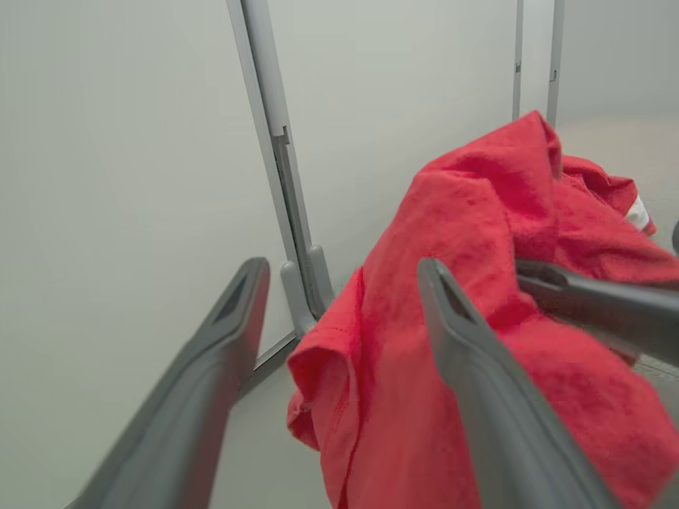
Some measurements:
Query: How far away does the fabric at (545, 207) sit from the point where this was shot? No need to be exact. If something is missing from the image, reply "can't see it".
Result: About 13 cm.
